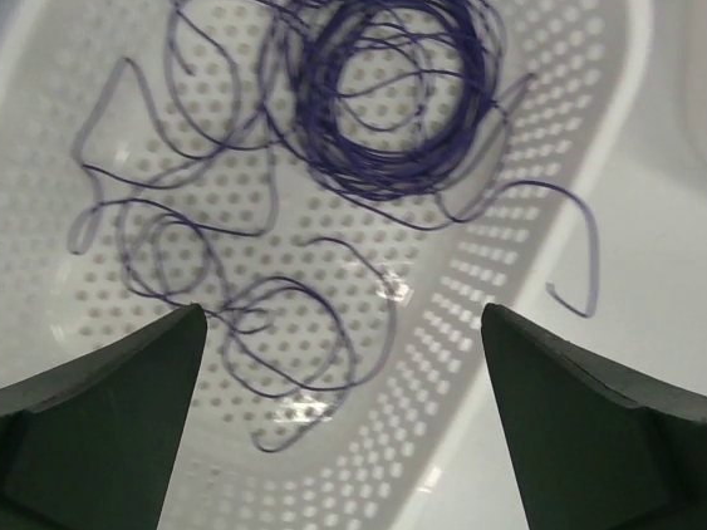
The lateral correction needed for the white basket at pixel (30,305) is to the left.
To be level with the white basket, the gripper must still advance 0.068 metres.
